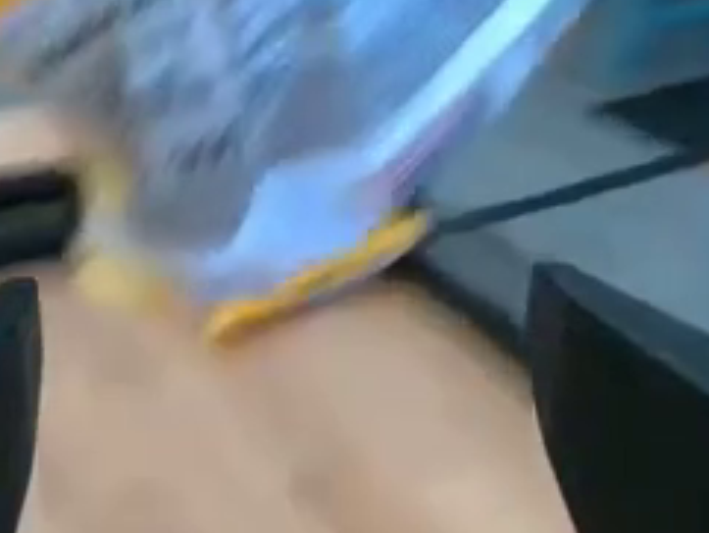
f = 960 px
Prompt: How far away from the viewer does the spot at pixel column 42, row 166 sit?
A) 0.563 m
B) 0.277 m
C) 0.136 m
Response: A

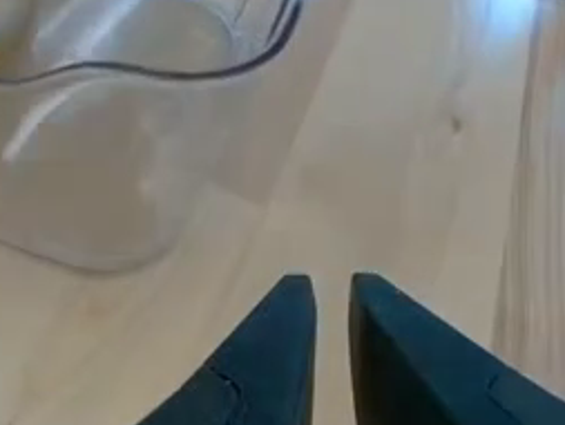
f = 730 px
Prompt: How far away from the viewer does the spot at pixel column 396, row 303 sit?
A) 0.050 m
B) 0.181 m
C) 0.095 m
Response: C

